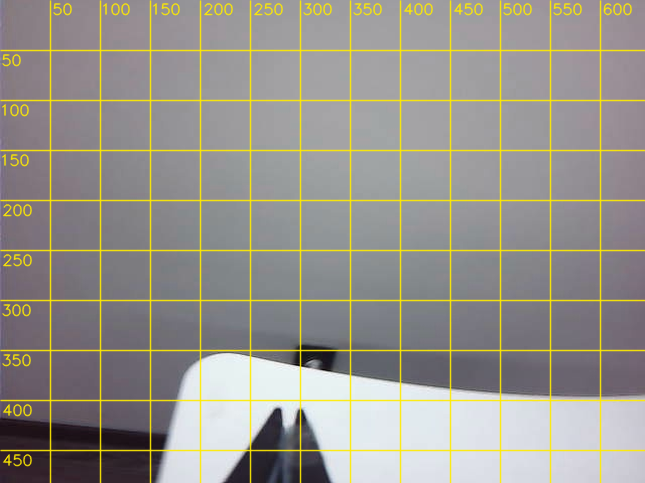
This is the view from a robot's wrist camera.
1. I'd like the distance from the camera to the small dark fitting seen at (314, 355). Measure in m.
1.045 meters
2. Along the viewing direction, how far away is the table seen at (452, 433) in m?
0.532 meters
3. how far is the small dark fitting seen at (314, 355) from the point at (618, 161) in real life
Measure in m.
0.715 meters
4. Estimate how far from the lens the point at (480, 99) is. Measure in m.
0.743 meters
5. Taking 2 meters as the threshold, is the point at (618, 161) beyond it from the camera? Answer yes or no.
no
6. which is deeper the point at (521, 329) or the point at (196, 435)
the point at (521, 329)
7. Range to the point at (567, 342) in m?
1.036 meters
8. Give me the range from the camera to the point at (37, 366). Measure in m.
1.088 meters
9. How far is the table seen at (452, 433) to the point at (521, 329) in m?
0.557 meters
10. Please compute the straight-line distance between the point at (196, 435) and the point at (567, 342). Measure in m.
0.876 meters
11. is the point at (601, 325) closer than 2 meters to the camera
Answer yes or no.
yes
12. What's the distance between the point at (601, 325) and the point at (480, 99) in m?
0.605 meters
